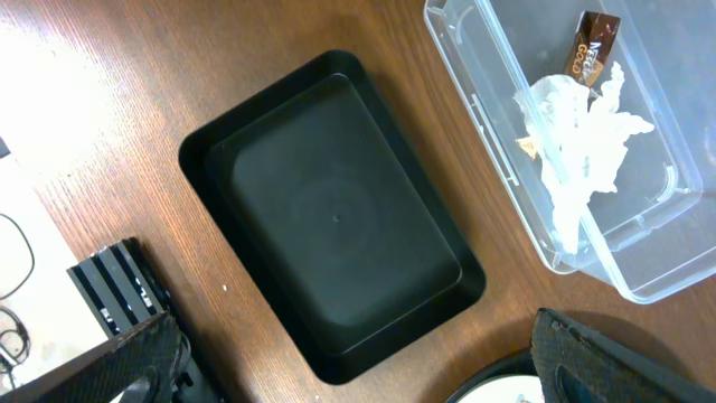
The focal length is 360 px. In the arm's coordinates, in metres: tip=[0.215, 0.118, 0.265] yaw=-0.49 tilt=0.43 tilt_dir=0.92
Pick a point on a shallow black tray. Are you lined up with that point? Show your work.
Shallow black tray: pixel (304, 174)
Where the gripper would land: (339, 227)
Gap right in the picture ≈ -0.035 m
Gap up in the picture ≈ 0.053 m
Picture right, in the arm's axes = (cos(yaw), sin(yaw)) = (cos(-0.49), sin(-0.49)) = (0.882, -0.471)
Picture up, in the arm's axes = (-sin(yaw), cos(yaw)) = (0.471, 0.882)
Move = gap right × picture right + gap up × picture up = -0.035 × (0.882, -0.471) + 0.053 × (0.471, 0.882) = (-0.006, 0.063) m
Target = tip + move = (0.215, 0.118) + (-0.006, 0.063) = (0.209, 0.181) m
Distance to move = √((-0.006)² + 0.063²) = 0.063 m
Lined up (within 0.02 m)? 0.063 ≥ 0.02, so no
